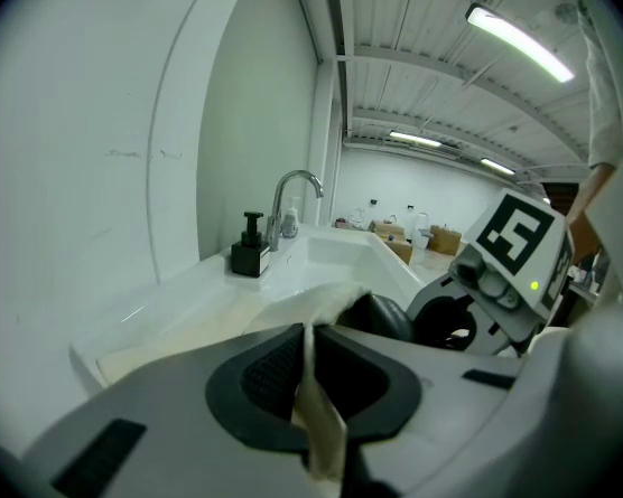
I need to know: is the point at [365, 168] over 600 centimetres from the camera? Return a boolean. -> False
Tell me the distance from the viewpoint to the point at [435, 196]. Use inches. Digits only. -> 161.4
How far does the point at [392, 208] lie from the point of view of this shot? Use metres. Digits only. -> 4.430
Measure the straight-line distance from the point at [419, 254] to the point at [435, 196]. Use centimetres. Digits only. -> 193.9
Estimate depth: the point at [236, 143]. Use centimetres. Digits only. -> 53.1
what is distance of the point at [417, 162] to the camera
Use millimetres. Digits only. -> 3977
